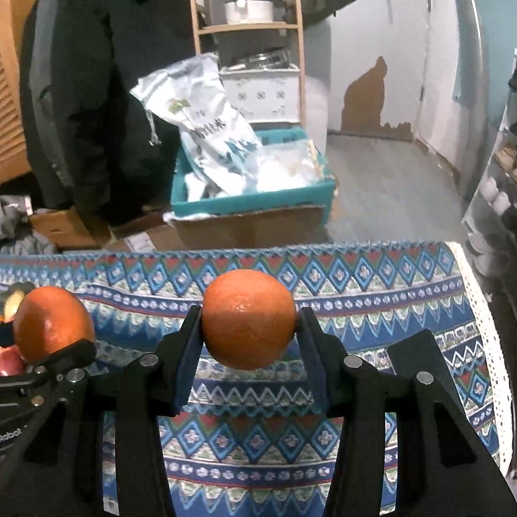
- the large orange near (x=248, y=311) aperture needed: 40 mm
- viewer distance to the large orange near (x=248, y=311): 97 mm
